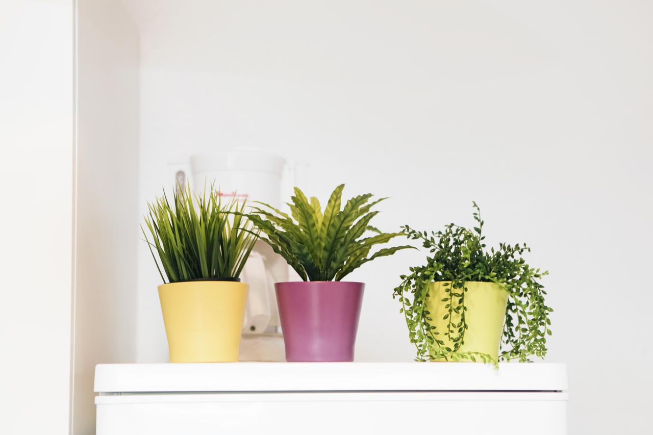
<question>Tell me the distance between the camera and the yellow plant pot at (204, 319). Report lengths in centimeters. Just the number.</question>
<answer>120</answer>
<question>If I'm looking through this camera, how far away is the white appliance at (330, 398) (centimeters)? Just the number.</question>
<answer>113</answer>
<question>Based on this photo, what's the distance between the yellow plant pot at (204, 319) and the lime green plant pot at (475, 316) (centimeters)? Just the number.</question>
<answer>33</answer>
<question>What distance separates the lime green plant pot at (475, 316) from the camera (centimeters)? Just the number.</question>
<answer>123</answer>
